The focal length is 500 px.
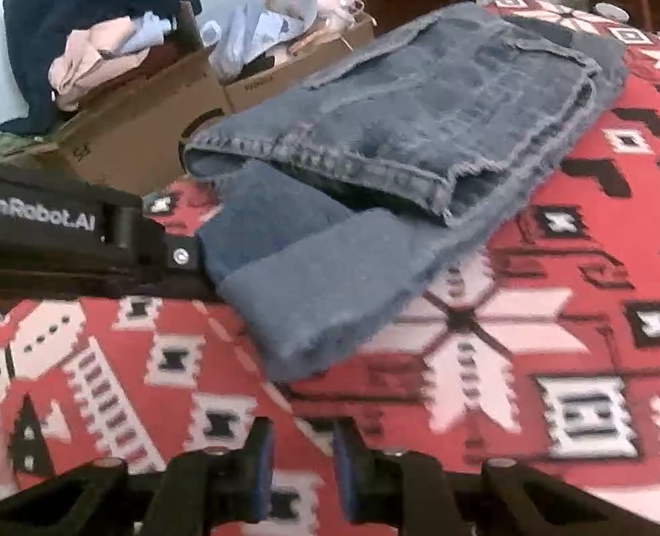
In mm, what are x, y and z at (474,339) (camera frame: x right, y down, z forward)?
(61, 29, 202)

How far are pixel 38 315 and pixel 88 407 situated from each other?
97 mm

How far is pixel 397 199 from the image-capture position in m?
0.218

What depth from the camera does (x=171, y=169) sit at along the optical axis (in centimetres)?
119.8

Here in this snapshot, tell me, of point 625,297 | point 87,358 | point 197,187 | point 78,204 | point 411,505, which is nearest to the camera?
point 411,505

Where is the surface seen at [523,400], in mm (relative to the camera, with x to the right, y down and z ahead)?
(76, 50, 178)

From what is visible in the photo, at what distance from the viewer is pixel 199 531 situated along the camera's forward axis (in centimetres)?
6.1

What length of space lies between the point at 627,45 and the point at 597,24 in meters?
0.050

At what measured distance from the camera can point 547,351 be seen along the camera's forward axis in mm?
190

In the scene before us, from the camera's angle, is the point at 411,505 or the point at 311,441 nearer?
the point at 411,505

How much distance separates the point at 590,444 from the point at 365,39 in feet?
4.472

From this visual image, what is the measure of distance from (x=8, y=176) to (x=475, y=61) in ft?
0.895

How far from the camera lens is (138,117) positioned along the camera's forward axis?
106.7 cm

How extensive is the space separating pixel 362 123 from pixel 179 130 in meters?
1.007

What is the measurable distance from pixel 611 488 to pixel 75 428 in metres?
0.241

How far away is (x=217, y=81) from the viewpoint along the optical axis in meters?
1.144

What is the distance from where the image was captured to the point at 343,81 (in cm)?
31.1

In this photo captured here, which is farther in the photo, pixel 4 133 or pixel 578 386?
pixel 4 133

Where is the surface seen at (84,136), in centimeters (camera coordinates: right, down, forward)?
(-55.8, -31.4, 101.3)

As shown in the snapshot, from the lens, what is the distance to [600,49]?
0.279 metres

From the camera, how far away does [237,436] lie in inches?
7.71

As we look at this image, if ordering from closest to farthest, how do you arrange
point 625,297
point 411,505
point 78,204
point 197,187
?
1. point 411,505
2. point 78,204
3. point 625,297
4. point 197,187

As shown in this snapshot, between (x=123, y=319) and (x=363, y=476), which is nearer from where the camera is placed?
(x=363, y=476)
